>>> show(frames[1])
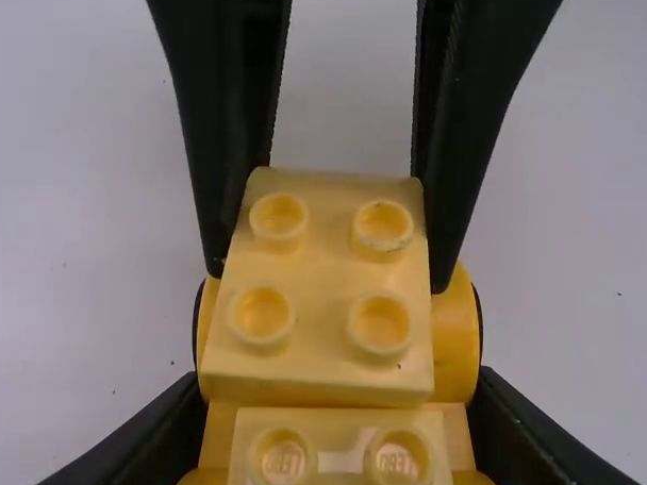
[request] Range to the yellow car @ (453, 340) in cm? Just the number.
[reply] 7.8
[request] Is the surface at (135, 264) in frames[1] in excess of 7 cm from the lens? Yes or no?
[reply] Yes
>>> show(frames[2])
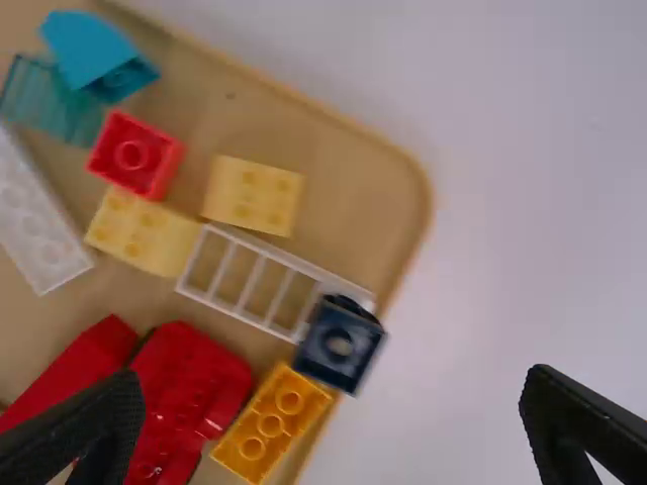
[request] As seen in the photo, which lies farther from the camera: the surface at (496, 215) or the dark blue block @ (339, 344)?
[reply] surface at (496, 215)
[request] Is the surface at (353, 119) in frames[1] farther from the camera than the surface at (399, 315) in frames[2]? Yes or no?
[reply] No
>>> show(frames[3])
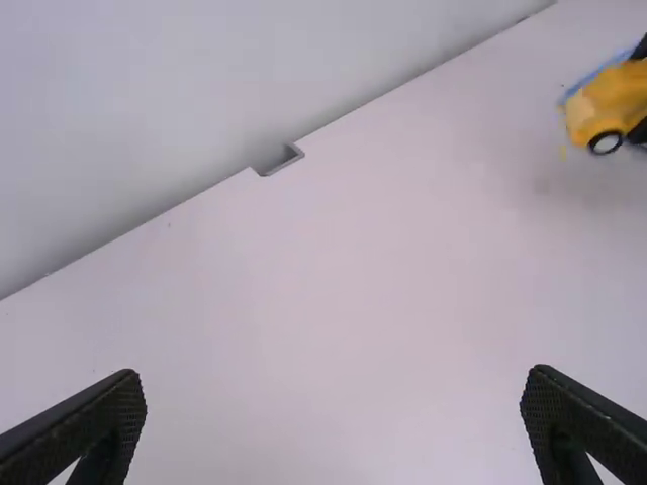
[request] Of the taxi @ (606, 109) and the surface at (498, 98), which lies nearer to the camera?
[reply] taxi @ (606, 109)
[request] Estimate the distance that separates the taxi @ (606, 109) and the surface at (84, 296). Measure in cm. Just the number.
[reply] 50.7
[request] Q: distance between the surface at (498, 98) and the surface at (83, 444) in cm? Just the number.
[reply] 61.9
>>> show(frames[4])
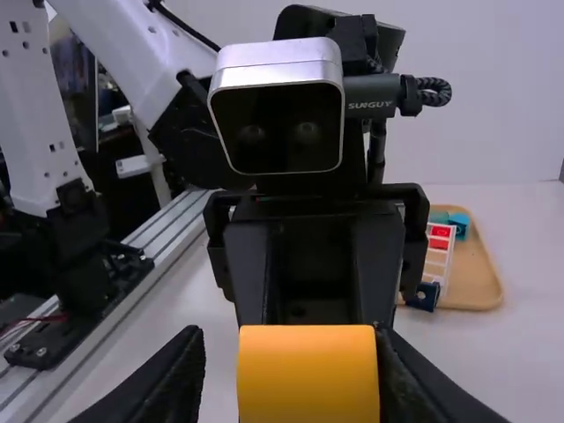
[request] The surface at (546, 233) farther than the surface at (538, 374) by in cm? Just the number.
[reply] 20.2
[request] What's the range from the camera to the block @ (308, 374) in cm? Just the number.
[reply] 7.5
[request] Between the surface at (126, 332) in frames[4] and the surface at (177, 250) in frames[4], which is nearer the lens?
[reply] surface at (126, 332) in frames[4]
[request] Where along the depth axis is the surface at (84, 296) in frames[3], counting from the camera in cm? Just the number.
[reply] 38.7
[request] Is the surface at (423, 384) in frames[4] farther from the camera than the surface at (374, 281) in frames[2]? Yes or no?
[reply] No
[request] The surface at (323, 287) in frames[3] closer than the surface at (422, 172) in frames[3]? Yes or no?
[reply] Yes
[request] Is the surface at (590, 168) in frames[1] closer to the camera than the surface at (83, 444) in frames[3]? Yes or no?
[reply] No
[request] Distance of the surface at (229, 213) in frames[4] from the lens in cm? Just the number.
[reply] 16.4
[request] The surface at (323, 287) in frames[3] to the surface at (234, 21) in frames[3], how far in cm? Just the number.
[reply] 28.1
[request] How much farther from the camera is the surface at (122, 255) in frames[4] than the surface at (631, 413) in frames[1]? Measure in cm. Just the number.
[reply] 44.0
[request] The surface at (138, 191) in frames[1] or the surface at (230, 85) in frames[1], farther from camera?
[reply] surface at (138, 191) in frames[1]
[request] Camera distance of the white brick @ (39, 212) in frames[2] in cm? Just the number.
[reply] 19.8
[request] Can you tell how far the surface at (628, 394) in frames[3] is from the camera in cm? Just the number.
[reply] 31.3
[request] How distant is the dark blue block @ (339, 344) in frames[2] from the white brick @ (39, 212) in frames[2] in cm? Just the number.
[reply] 16.5
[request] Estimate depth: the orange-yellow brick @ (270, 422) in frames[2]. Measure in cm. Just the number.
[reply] 20.7
